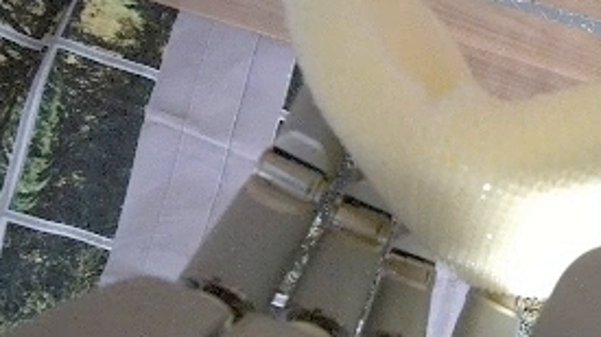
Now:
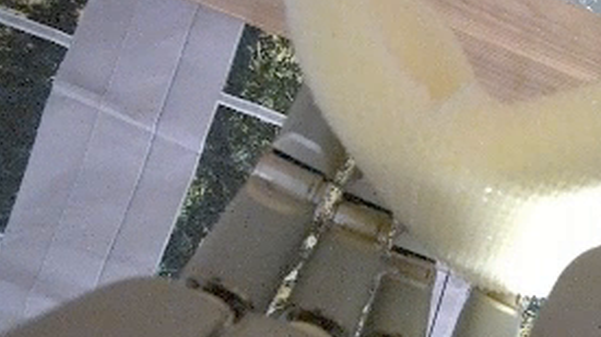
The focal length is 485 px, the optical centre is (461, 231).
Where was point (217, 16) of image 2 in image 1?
[274, 43]
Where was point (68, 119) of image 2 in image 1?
[159, 140]
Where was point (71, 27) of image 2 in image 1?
[157, 62]
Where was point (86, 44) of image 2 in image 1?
[170, 76]
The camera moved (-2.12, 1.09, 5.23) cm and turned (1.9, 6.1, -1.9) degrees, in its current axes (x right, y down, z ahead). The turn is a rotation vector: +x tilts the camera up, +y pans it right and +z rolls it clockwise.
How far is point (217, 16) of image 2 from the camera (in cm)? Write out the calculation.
In image 1: (274, 43)
Lens distortion: small, but non-square pixels can throw off triangulation
Depth: about 51.2 cm
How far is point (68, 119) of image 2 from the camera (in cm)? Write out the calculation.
In image 1: (159, 140)
Lens distortion: small, but non-square pixels can throw off triangulation
Depth: about 48.9 cm
